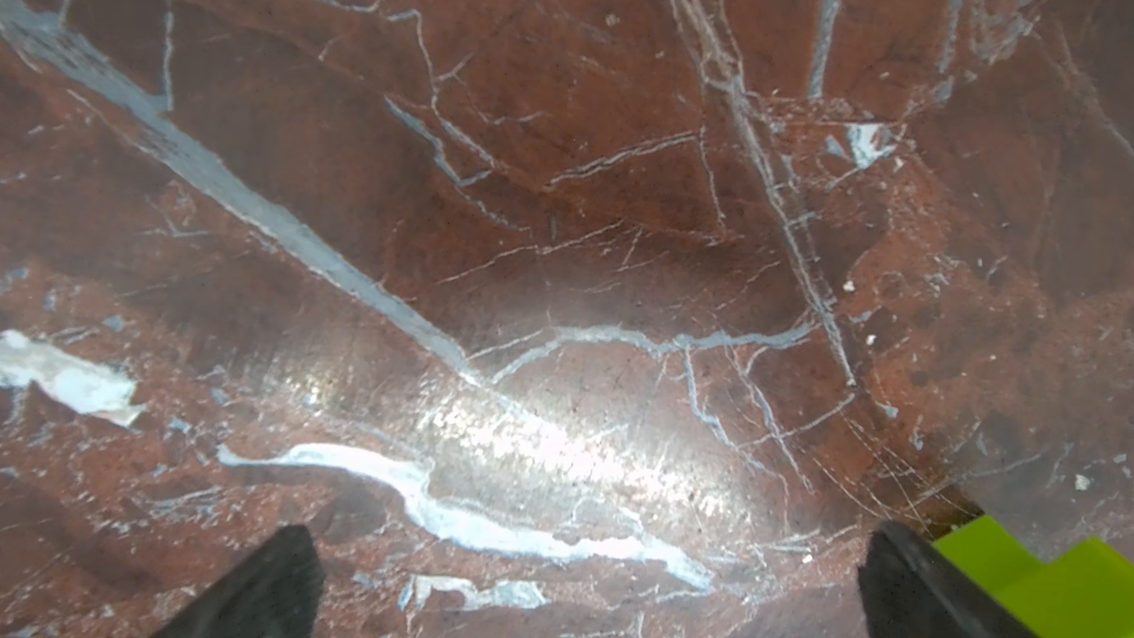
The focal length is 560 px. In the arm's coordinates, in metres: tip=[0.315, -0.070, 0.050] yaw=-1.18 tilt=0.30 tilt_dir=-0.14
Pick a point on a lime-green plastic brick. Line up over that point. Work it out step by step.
Lime-green plastic brick: pixel (1089, 603)
Going straight down, the gripper lands at: (566, 426)
Gap right in the image ~ 0.108 m
Gap up in the image ~ -0.027 m
Image right, in the arm's axes = (cos(yaw), sin(yaw)) = (cos(-1.18), sin(-1.18)) = (0.381, -0.925)
Image up, in the arm's axes = (-sin(yaw), cos(yaw)) = (0.925, 0.381)
Move = gap right * image right + gap up * image up = 0.108 * (0.381, -0.925) + (-0.027) * (0.925, 0.381) = (0.016, -0.110) m
Target = tip + move = (0.315, -0.070) + (0.016, -0.110) = (0.331, -0.180) m
Distance to move = sqrt(0.016**2 + (-0.110)**2) = 0.111 m
Lined up before moving (within 0.02 m)? 0.111 >= 0.02, so no
